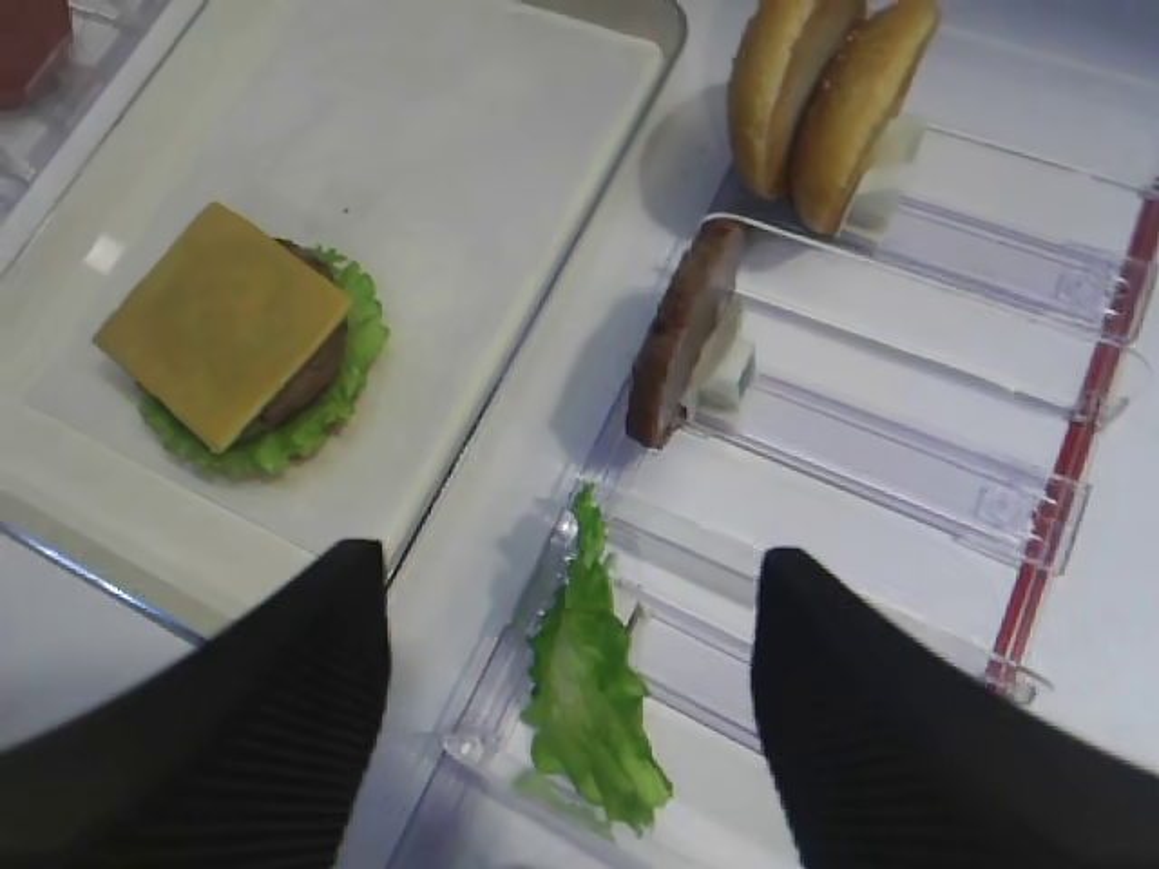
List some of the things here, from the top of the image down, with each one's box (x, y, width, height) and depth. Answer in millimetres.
1. white tray: [25, 0, 641, 554], 454 mm
2. yellow cheese slice: [94, 203, 257, 250], 378 mm
3. brown burger patty: [627, 219, 117, 230], 304 mm
4. brown burger patty: [243, 239, 105, 199], 379 mm
5. green lettuce leaf: [139, 248, 250, 232], 377 mm
6. green lettuce leaf: [523, 483, 151, 350], 289 mm

